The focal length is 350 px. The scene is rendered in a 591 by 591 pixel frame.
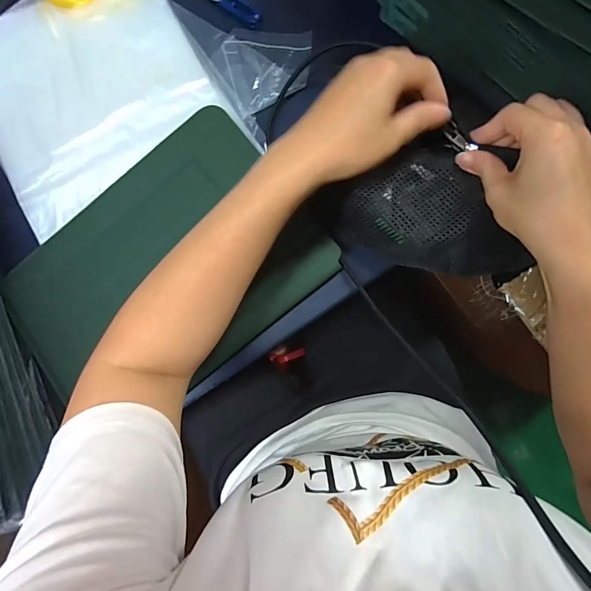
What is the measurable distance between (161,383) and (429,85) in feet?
1.006

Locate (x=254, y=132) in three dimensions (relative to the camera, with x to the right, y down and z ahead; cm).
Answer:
(-4.8, -19.2, 40.6)

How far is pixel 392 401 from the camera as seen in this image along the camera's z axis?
438 millimetres

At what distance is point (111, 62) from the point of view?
42.6 centimetres

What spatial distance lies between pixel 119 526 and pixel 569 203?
32.6cm

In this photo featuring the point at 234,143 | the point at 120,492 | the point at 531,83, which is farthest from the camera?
the point at 234,143

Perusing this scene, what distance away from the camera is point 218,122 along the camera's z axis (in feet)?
1.337

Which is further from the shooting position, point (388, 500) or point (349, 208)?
point (349, 208)

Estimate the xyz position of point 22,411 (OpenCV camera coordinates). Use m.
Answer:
(-0.304, 0.128, 0.392)

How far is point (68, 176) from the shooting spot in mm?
418

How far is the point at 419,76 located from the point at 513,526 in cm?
29.3

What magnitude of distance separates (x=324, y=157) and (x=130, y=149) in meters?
0.290

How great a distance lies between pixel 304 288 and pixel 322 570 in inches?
9.49

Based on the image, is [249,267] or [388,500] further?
[249,267]

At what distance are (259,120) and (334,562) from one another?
41.7 centimetres

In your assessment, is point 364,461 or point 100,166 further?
point 100,166

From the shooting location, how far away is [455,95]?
39.7 cm

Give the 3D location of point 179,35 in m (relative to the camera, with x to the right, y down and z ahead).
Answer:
(-0.142, -0.320, 0.422)

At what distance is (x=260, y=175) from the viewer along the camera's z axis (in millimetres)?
253

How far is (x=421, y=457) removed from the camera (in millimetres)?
273

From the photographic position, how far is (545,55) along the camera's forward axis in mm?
294

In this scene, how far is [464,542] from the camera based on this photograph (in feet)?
0.654

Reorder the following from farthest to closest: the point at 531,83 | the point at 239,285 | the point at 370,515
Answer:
the point at 531,83 → the point at 239,285 → the point at 370,515
